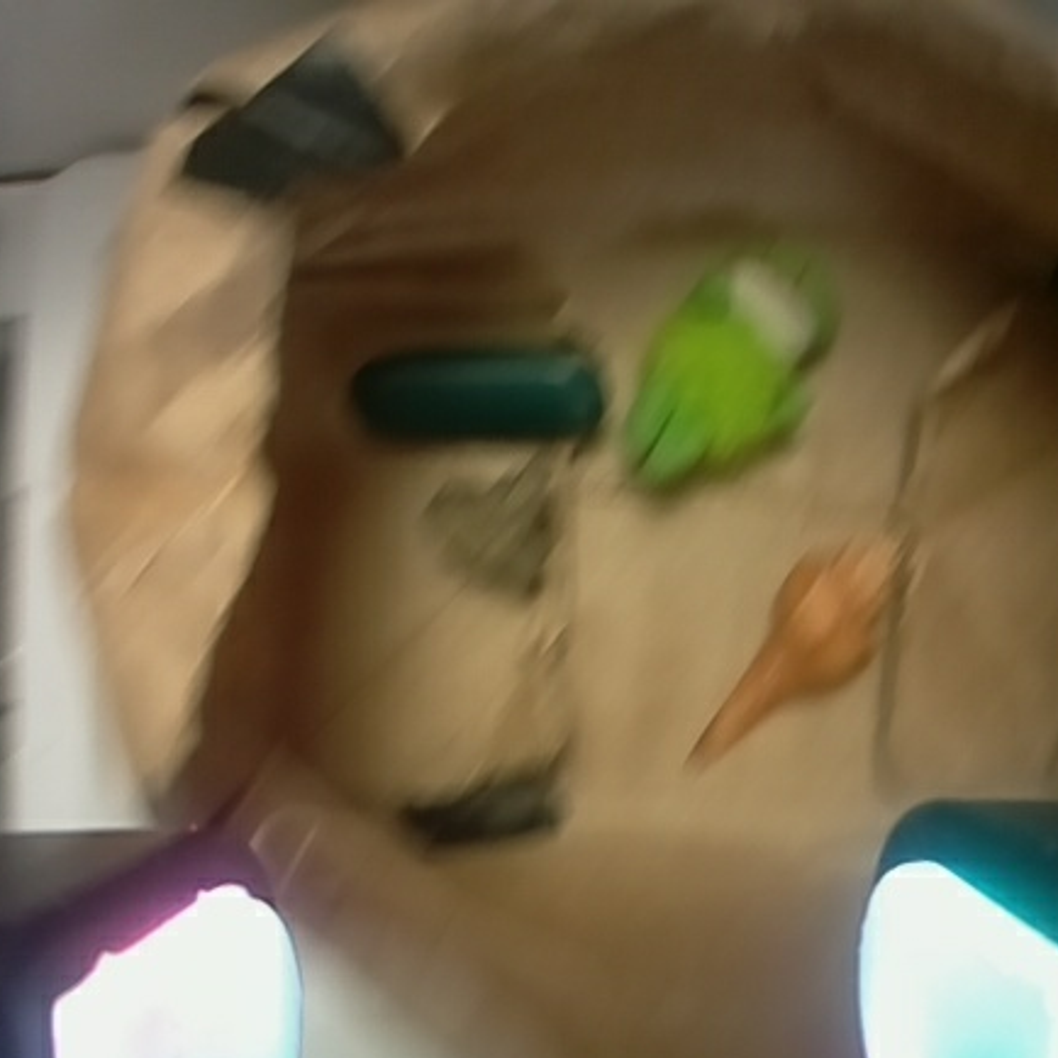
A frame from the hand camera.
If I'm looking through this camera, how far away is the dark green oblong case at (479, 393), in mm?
It's roughly 222 mm from the lens.
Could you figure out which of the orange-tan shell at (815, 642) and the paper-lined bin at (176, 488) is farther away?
That's the orange-tan shell.
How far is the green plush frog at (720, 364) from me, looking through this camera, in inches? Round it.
The camera is 8 in from the green plush frog at (720, 364).
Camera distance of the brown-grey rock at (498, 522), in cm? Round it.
That's 21 cm.
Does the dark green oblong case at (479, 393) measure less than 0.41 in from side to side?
No.
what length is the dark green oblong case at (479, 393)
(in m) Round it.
0.07 m or so.
